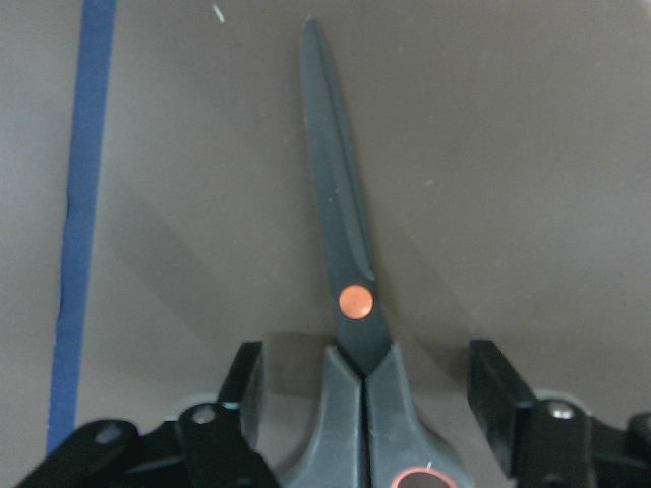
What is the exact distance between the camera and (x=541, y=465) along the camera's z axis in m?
0.084

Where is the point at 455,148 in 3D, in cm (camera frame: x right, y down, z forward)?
(3.8, -2.8, 14.1)

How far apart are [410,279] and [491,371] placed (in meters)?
0.038

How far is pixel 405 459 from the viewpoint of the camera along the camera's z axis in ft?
0.423

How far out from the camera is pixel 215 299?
15.4 centimetres

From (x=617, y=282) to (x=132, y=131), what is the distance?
0.157 meters

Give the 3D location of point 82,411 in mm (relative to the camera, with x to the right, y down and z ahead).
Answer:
(-86, 59, 164)

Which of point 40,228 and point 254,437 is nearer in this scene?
point 254,437

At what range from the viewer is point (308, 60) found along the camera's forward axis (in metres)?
0.138

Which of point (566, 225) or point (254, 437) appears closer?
point (254, 437)

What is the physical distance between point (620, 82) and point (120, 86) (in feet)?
0.494

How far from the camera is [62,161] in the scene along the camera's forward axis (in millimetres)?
153

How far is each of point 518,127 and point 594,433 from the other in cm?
8.4

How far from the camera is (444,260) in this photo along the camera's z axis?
0.146 meters

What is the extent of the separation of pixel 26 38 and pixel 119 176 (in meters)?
0.052

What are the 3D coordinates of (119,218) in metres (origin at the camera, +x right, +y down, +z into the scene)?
(-0.069, -0.008, 0.154)

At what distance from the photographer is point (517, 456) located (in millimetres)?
107

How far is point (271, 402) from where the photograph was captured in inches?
6.18

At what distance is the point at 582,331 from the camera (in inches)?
5.71

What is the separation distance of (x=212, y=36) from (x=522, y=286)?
12.2 centimetres
